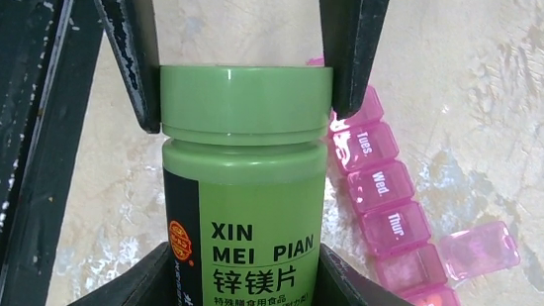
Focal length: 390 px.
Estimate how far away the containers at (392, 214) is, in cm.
25.2
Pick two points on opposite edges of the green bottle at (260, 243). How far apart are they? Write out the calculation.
True size ≈ 4.5 cm
Endpoints: (169, 243), (319, 243)
Size in the image = 319 − 169 = 150 px
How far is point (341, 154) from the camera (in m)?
0.258
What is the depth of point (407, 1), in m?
0.303
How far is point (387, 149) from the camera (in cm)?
25.6
